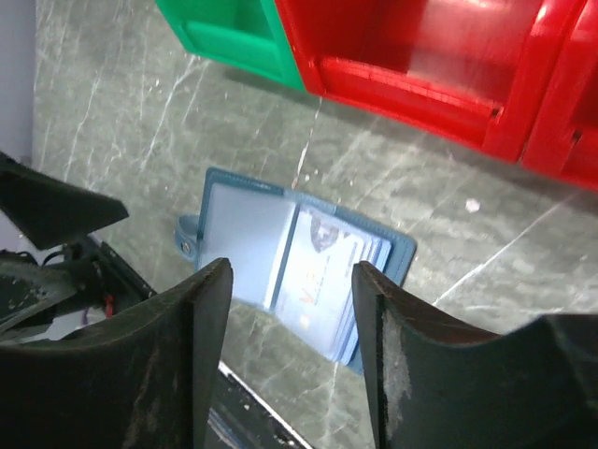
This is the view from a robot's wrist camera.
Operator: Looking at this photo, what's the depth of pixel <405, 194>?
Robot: 0.220 metres.
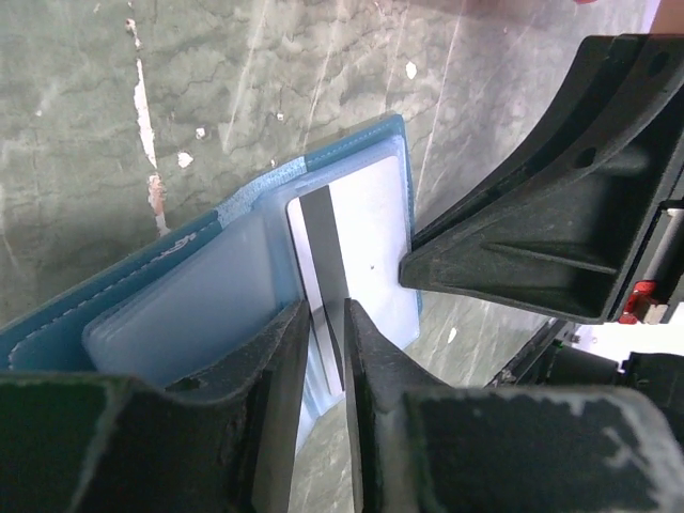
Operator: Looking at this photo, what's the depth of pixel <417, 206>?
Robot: 0.204 metres.
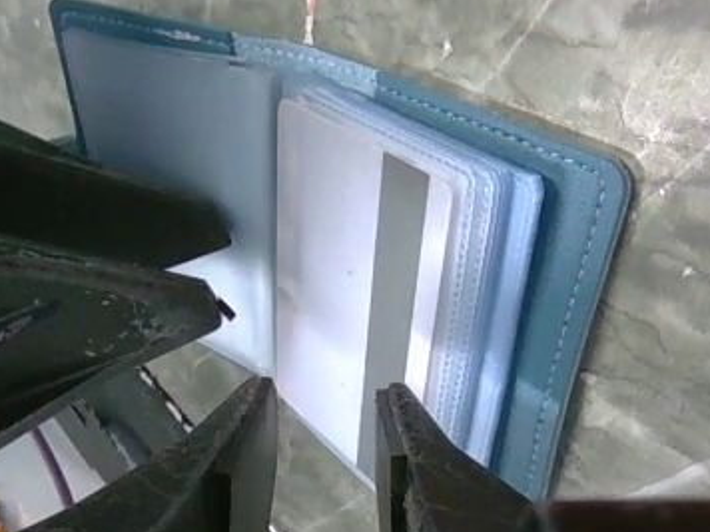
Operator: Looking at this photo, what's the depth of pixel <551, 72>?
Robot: 0.134 metres.
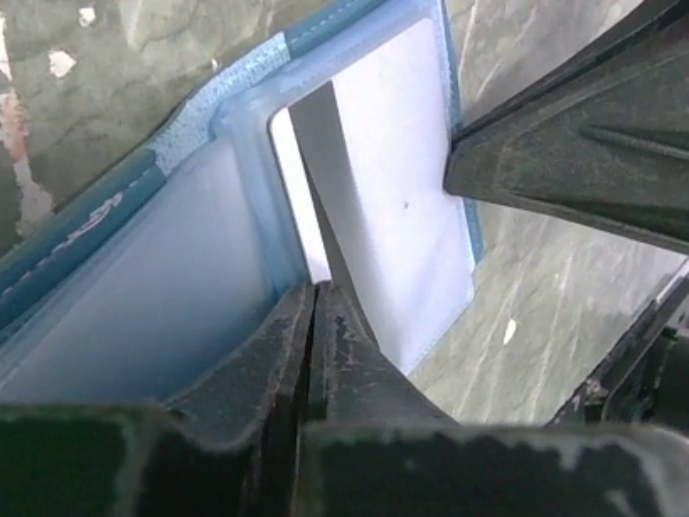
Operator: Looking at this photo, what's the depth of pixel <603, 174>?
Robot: 0.170 metres.
